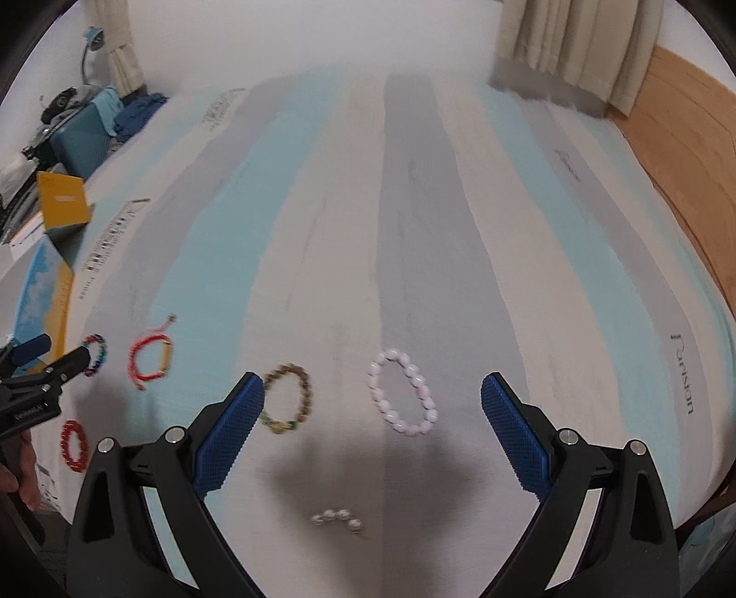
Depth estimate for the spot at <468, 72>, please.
0.768 m.
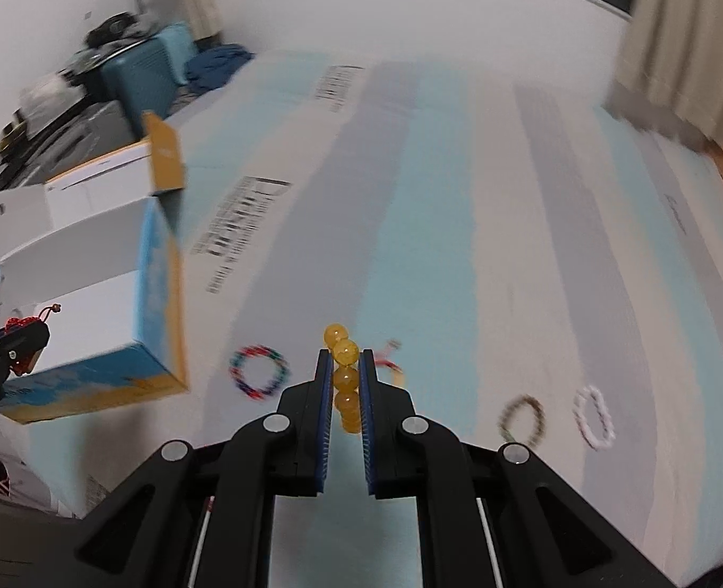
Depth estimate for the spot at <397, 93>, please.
0.774 m.
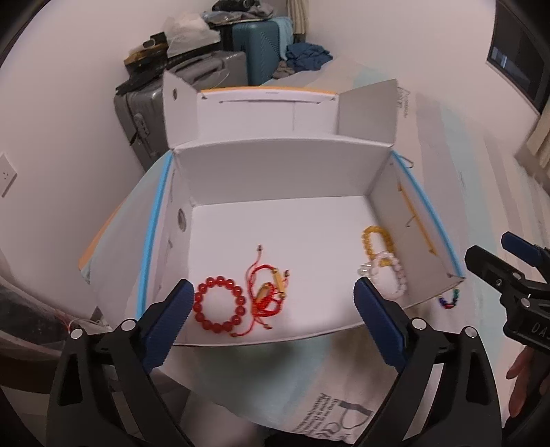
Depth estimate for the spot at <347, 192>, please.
0.369 m.
